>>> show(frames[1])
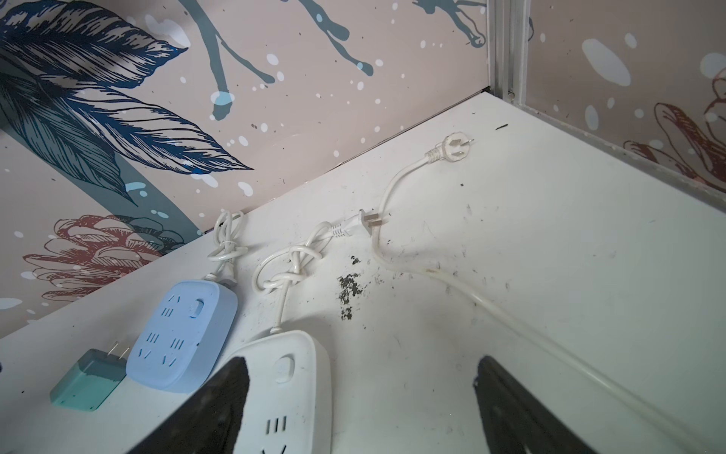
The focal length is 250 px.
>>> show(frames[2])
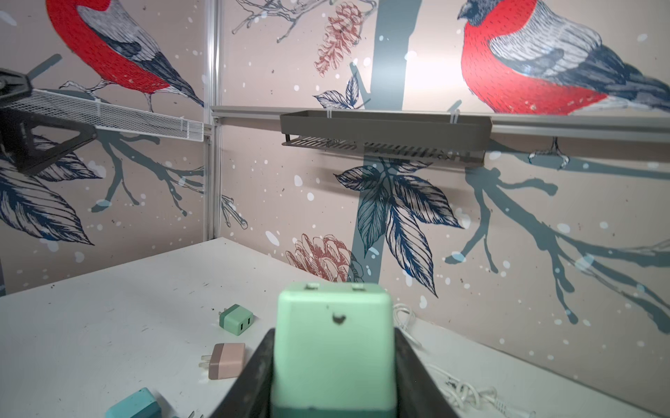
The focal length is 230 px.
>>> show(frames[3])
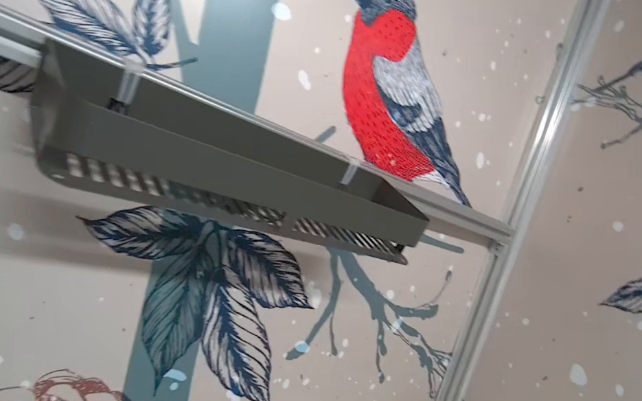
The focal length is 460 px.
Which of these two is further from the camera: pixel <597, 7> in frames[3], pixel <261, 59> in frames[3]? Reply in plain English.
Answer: Pixel <597, 7> in frames[3], I'd say.
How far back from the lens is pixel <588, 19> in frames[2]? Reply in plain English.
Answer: About 393 mm.
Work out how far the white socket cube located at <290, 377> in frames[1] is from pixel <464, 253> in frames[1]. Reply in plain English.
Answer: Looks like 174 mm.
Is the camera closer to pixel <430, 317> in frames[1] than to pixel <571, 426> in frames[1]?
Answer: no
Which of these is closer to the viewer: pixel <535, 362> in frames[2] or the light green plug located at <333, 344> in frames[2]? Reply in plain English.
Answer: Pretty sure it's the light green plug located at <333, 344> in frames[2].
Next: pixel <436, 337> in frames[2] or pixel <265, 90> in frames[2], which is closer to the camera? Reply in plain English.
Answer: Should be pixel <436, 337> in frames[2].
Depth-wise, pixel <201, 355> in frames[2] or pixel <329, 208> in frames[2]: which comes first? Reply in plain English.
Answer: That would be pixel <201, 355> in frames[2].
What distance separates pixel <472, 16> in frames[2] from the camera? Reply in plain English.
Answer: 472 mm, roughly.
